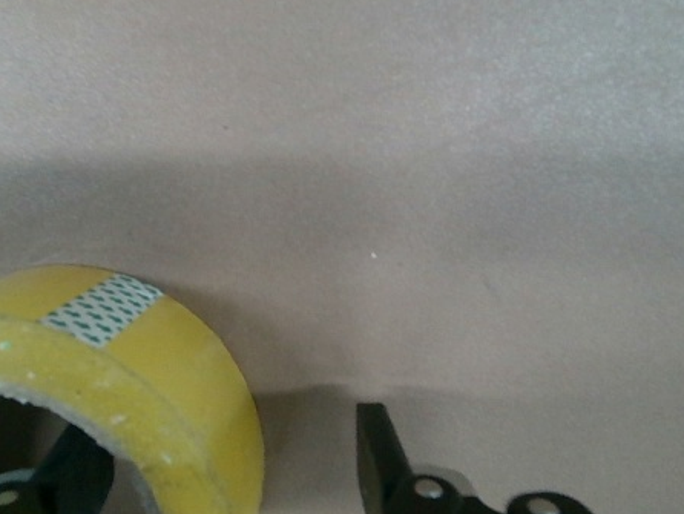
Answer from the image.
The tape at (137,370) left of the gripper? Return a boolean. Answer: true
